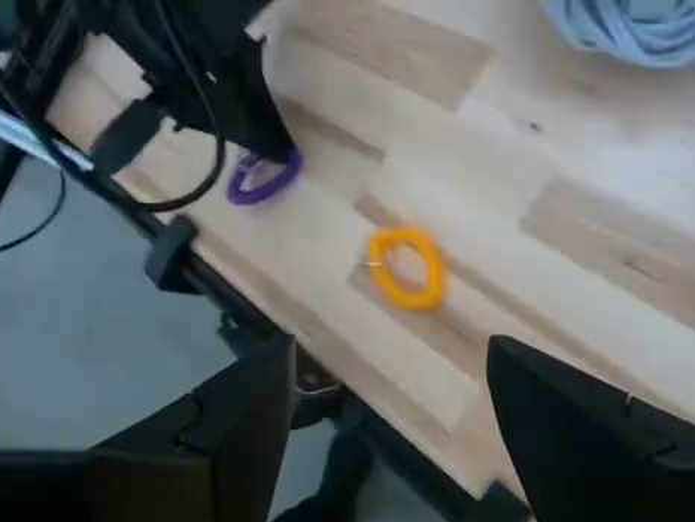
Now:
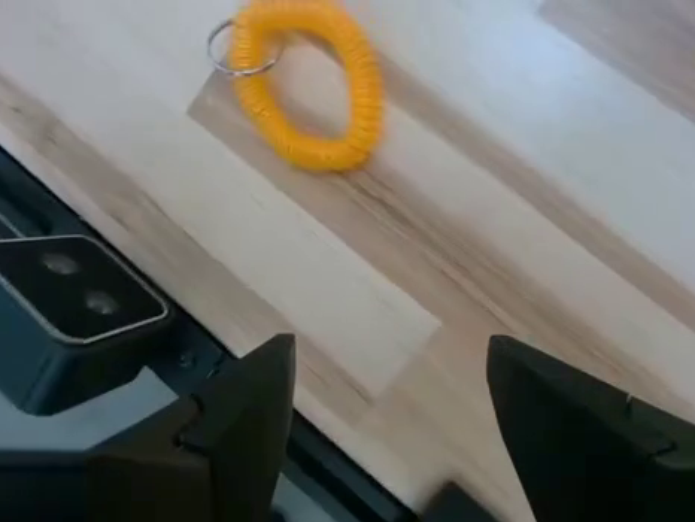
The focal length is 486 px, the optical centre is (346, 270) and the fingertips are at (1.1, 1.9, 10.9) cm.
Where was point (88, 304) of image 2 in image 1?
[304, 377]
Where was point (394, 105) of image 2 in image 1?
[451, 274]
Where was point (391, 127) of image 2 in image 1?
[451, 286]
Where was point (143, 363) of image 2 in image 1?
[324, 414]
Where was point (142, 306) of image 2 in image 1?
[326, 380]
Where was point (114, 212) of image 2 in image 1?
[307, 332]
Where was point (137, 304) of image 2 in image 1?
[324, 379]
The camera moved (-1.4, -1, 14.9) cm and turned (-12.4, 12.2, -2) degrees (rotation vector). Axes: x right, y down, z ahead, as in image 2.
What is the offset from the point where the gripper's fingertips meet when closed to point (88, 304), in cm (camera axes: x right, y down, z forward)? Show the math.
Same point in image 1: (304, 377)
Lens distortion: small
Corrected for the turn = (304, 377) rotated by (12.4, -12.2, 2) degrees = (196, 269)
Parallax in x = 196 - 88 = 108 px
Pixels from centre = 196 - 346 = -150 px
Depth = (focal length × move right - pixels from centre × move ahead) / parallax = (486 × (-1.4) - (-150) × 14.9) / 108 = (-680.4 - (-2235)) / 108 = 1554.6 / 108 = 14.4 cm
Right of the camera = (x - centre x) × depth / focal length = (88 - 346) × 14.4 / 486 = -7.6 cm
Down from the camera = (y - centre y) × depth / focal length = (304 - 270) × 14.4 / 486 = 1.0 cm
From the fingertips = (right, down, depth) - fingertips = (-7.6, 1.0, 14.4) - (1.1, 1.9, 10.9) = (-8.7, -0.9, 3.5) cm
Would closing now pinch that exact spot? no
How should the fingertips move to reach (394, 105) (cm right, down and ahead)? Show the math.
Same point in image 1: (451, 274)
Lens distortion: small
Corrected for the turn = (451, 274) rotated by (12.4, -12.2, 2) degrees = (348, 170)
Parallax in y = 170 - 105 = 65 px
Pixels from centre = 170 - 270 = -100 px
Depth = (focal length × move down - pixels from centre × move ahead) / parallax = (486 × (-1) - (-100) × 14.9) / 65 = (-486 - (-1490)) / 65 = 1004 / 65 = 15.4 cm
Right of the camera = (x - centre x) × depth / focal length = (394 - 346) × 15.4 / 486 = 1.5 cm
Down from the camera = (y - centre y) × depth / focal length = (105 - 270) × 15.4 / 486 = -5.2 cm
From the fingertips = (right, down, depth) - fingertips = (1.5, -5.2, 15.4) - (1.1, 1.9, 10.9) = (0.4, -7.1, 4.5) cm
Would closing now pinch that exact spot? no
